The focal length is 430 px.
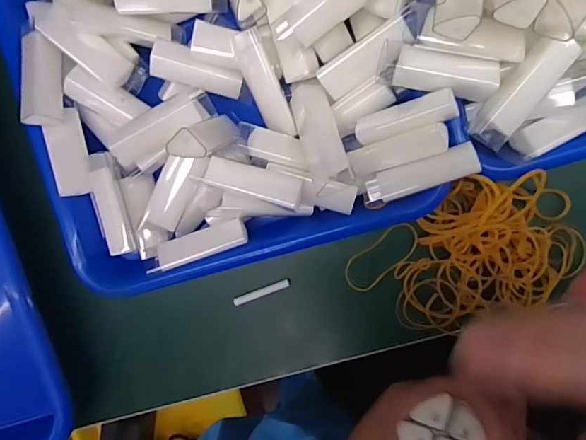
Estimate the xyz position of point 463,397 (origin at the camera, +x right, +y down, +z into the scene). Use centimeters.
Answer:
(8.1, 8.4, 20.2)

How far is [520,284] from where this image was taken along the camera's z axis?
0.260m

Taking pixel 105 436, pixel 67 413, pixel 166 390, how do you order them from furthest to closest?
pixel 105 436 → pixel 166 390 → pixel 67 413

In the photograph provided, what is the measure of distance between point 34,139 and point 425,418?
276 millimetres

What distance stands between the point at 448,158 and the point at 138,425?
20.96 inches

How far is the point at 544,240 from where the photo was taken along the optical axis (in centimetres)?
26.1

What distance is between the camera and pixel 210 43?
10.13 inches

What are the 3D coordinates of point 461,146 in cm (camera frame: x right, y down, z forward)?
(9.5, -4.2, 24.1)

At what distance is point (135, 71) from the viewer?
0.279 metres

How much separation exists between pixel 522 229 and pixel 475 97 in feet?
0.277

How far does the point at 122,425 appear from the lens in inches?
21.79

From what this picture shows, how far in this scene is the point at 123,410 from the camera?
13.24 inches

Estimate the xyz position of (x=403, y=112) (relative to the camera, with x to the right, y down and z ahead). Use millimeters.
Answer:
(62, -60, 240)

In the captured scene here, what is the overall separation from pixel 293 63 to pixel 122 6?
0.106 m

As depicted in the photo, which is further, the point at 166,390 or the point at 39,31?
the point at 166,390

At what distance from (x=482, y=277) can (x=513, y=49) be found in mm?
134

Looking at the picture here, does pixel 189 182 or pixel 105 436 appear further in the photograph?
pixel 105 436

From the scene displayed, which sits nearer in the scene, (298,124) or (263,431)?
(298,124)

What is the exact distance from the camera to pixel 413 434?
7.80 inches

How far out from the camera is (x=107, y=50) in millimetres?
274

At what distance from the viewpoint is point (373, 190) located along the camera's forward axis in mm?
251

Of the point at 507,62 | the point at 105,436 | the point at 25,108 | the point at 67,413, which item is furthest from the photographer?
the point at 105,436

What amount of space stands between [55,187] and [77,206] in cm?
1.7
